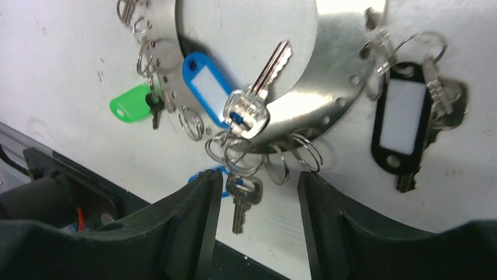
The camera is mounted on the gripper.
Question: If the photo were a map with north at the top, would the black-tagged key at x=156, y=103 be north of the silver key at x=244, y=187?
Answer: yes

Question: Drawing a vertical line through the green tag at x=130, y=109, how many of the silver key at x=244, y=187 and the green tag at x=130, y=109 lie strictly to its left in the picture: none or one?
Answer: none

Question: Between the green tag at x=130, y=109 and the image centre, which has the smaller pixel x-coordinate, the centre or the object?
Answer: the object

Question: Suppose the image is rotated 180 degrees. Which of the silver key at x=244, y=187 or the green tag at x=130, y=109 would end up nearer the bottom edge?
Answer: the green tag

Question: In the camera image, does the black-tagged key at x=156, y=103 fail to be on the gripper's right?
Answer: yes

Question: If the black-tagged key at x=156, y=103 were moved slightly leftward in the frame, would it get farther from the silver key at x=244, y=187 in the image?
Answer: yes

